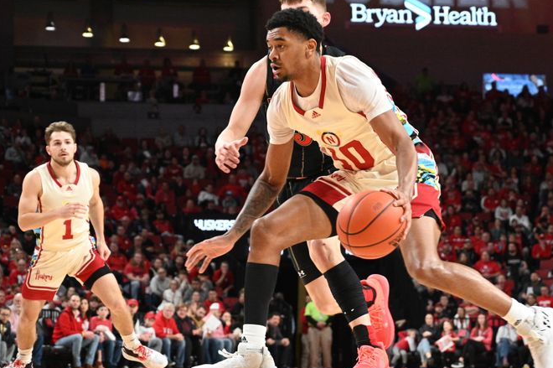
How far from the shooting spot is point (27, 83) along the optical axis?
2330 cm

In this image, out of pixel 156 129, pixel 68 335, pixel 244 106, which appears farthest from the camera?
pixel 156 129

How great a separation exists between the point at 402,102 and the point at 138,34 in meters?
9.65

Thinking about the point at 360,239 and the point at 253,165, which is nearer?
the point at 360,239

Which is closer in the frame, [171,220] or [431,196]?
[431,196]

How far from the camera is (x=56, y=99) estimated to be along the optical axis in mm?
22723

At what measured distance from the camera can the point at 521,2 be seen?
85.6ft

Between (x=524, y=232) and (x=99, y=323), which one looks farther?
(x=524, y=232)

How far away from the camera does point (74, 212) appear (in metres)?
5.98

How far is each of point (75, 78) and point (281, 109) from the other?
19.9 m

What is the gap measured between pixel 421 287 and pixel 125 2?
16.8 m

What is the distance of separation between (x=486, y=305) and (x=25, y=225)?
323 centimetres

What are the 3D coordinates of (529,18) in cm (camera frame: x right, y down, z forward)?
(693, -451, 2616)

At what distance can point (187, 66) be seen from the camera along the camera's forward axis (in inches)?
1055

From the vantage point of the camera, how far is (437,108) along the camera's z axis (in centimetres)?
2255

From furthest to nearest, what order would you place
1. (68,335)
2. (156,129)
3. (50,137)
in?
(156,129), (68,335), (50,137)

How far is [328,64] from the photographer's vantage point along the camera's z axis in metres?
4.32

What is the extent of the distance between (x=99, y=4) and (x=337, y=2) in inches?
311

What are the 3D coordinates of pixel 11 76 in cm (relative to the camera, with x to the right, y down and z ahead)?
(-643, -260, 2340)

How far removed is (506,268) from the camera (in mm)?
15725

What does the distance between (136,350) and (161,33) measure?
22.9 m

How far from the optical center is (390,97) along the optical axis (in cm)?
448

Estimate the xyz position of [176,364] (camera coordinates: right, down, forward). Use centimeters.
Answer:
(-138, 248, 1322)
